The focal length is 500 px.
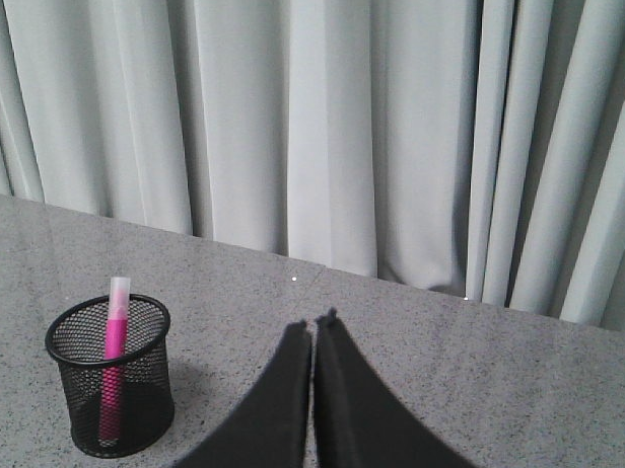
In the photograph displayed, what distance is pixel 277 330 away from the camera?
1.826 ft

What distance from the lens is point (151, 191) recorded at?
741 millimetres

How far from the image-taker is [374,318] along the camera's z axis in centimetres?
58.7

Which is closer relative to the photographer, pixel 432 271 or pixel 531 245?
pixel 531 245

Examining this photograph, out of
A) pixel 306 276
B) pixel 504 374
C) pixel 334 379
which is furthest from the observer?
pixel 306 276

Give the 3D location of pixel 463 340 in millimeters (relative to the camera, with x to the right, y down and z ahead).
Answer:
(168, 119, 557)

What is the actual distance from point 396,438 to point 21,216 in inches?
33.68

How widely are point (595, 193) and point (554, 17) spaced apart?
199 millimetres

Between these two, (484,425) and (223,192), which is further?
(223,192)

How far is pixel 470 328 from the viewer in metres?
0.577

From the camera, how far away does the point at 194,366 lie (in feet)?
1.634

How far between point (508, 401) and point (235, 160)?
441 millimetres

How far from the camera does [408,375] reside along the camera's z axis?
0.502m

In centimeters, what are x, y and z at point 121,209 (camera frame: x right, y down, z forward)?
(-30.5, -4.0, 79.9)

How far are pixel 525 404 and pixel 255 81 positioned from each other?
482 mm

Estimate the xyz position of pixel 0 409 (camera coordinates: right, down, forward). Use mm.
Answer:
(-268, 151, 437)

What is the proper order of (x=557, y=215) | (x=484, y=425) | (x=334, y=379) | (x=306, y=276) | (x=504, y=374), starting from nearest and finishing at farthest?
1. (x=334, y=379)
2. (x=484, y=425)
3. (x=504, y=374)
4. (x=557, y=215)
5. (x=306, y=276)

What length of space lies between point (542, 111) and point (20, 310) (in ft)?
2.065

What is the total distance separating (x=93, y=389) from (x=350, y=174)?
15.08 inches

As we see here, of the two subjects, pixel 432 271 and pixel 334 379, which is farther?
pixel 432 271

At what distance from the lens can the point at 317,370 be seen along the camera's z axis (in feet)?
0.317

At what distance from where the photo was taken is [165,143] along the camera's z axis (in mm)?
702

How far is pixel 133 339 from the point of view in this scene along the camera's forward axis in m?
0.416
